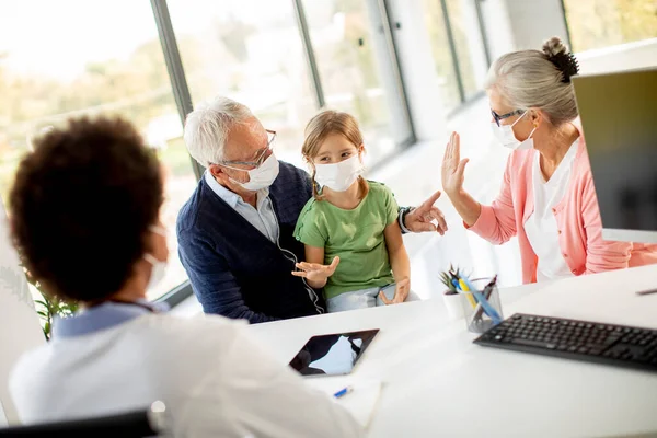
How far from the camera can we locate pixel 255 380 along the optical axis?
119cm

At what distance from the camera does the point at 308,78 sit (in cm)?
468

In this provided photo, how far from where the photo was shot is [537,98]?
7.55 feet

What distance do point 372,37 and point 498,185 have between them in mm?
1312

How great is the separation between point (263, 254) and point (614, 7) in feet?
15.5

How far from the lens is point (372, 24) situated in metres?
5.49

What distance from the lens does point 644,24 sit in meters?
6.04

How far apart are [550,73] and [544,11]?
15.7 ft

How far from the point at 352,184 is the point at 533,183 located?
0.59 m

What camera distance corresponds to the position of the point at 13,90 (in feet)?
9.55

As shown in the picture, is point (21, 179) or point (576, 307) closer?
point (21, 179)

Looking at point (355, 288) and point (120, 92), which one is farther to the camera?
point (120, 92)

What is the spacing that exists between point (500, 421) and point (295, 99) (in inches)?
136

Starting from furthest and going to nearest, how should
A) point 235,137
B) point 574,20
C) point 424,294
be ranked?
1. point 574,20
2. point 424,294
3. point 235,137

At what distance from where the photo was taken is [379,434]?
1459mm

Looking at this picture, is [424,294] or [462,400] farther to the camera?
[424,294]

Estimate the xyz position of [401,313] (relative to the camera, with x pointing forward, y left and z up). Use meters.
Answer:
(2.01, -0.18, -0.24)

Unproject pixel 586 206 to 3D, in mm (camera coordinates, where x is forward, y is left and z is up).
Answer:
(2203, -701, 34)

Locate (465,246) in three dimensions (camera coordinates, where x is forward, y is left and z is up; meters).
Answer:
(4.65, -0.79, -0.16)

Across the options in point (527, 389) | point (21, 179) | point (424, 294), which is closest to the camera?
point (21, 179)

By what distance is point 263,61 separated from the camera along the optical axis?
14.8ft

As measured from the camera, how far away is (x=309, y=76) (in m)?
4.67

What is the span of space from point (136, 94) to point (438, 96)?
107 inches
